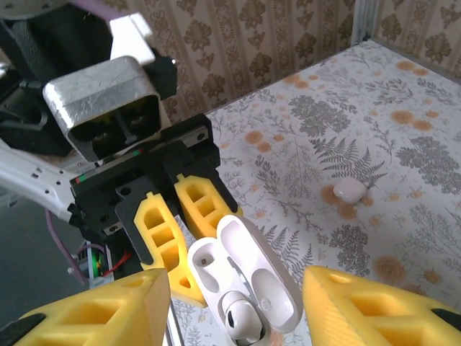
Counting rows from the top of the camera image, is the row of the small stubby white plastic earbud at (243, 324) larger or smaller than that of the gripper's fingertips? Larger
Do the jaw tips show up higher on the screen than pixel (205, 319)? Yes
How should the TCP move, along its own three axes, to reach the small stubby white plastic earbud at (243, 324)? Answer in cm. Right 0.4 centimeters / down 4.0 centimeters / forward 1.3 centimeters
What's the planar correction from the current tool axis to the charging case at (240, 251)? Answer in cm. Right 0.3 centimeters / down 2.2 centimeters
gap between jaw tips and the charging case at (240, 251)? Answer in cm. 4.6 centimeters
